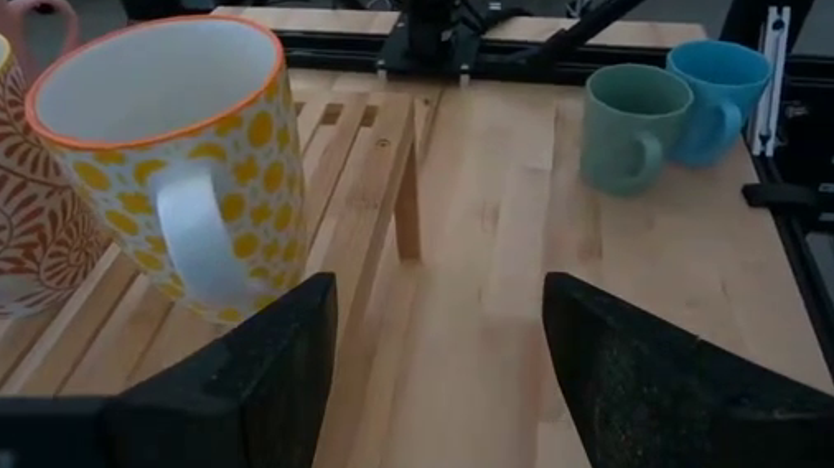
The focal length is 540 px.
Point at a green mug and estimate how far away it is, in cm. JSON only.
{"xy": [638, 96], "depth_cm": 49.7}
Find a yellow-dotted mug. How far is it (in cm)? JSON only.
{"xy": [162, 112], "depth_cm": 21.1}
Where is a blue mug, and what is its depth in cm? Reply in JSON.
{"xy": [727, 71], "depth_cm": 51.4}
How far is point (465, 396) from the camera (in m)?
0.38
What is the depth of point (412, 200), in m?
0.41
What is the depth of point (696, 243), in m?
0.47
